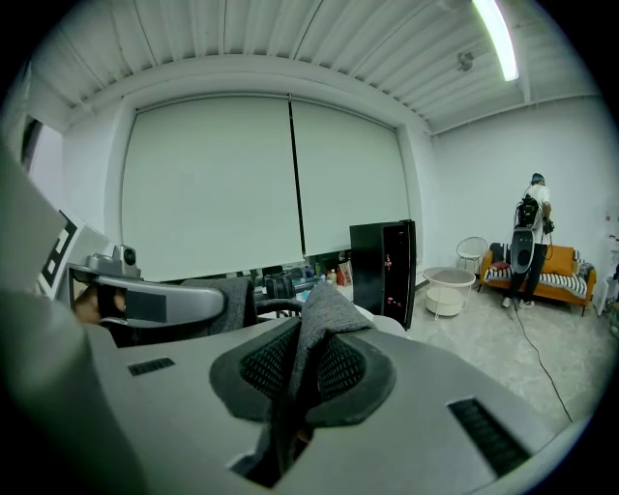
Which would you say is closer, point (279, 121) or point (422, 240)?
point (279, 121)

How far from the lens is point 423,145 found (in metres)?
1.819

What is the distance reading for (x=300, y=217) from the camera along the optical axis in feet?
4.471

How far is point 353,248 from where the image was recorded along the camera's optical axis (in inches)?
49.61

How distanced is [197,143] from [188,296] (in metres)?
1.583

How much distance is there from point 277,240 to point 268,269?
0.409 m

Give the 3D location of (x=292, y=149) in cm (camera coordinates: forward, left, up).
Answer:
(128.6, 16.2, 93.5)

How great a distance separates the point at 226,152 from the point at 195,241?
2.721ft

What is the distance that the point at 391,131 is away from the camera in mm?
1789

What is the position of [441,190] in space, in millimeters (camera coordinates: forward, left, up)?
(2000, -2383, 957)

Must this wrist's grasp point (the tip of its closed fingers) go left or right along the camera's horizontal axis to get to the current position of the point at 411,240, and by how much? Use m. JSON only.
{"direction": "right", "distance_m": 0.868}

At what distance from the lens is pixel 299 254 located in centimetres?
137.9

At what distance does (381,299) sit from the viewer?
100.8 cm

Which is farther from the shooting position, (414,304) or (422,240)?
(422,240)

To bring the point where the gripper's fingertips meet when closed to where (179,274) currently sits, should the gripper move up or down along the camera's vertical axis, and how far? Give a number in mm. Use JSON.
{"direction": "down", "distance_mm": 206}

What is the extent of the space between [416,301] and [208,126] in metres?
3.053

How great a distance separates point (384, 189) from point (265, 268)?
178.1 centimetres

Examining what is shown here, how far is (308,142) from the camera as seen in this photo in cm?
133.2

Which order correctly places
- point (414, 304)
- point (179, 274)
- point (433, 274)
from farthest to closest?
point (414, 304) > point (433, 274) > point (179, 274)

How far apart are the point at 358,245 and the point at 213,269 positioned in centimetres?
125.8

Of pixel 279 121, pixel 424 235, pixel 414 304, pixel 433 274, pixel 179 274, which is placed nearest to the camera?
pixel 179 274

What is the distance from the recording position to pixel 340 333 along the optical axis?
7.3 centimetres

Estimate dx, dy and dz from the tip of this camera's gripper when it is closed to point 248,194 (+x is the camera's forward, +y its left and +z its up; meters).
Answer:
(1.075, 0.524, 0.483)

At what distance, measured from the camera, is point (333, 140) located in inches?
56.35

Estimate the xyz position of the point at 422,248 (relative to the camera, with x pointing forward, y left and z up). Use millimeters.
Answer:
(1813, -1648, -71)

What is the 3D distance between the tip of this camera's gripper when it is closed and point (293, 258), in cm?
126.4

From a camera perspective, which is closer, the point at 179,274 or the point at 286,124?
the point at 179,274
